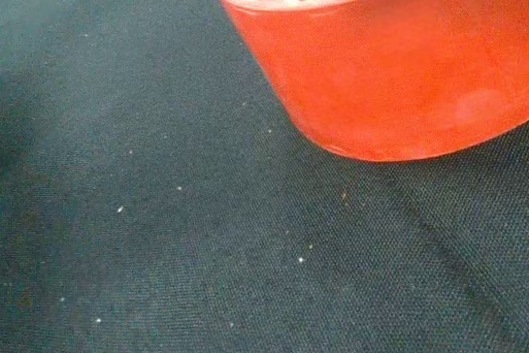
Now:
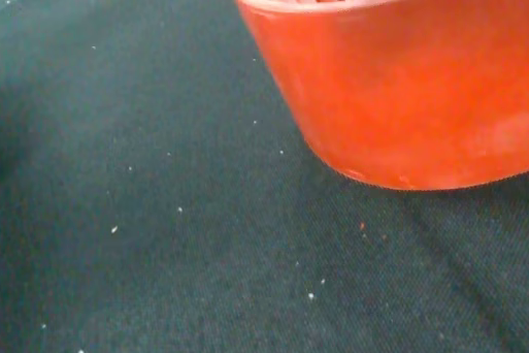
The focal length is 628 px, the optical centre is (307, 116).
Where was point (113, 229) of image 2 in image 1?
[119, 209]
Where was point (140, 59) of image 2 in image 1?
[132, 45]
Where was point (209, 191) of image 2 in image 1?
[205, 169]
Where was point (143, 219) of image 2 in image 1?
[146, 198]
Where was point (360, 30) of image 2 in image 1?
[332, 23]
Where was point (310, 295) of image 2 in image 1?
[300, 259]
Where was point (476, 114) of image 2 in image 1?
[440, 92]
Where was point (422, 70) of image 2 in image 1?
[389, 56]
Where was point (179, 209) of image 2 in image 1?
[179, 187]
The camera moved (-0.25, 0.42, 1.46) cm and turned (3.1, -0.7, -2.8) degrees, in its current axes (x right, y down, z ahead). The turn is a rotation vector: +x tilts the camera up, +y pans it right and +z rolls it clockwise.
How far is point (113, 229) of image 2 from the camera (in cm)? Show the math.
Same point in image 1: (119, 209)
Lens distortion: small
Without the rotation = (119, 209) rotated by (-3.1, 0.7, 2.8) degrees = (120, 234)
Disparity in x = 120 - 113 = 7 px, too small to triangulate
Depth by eye ≈ 17.3 cm
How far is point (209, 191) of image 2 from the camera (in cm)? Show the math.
Same point in image 1: (205, 169)
Lens distortion: small
Without the rotation = (205, 169) rotated by (-3.1, 0.7, 2.8) degrees = (209, 198)
Disparity in y = 198 - 191 = 7 px, too small to triangulate
Depth by eye ≈ 17.1 cm
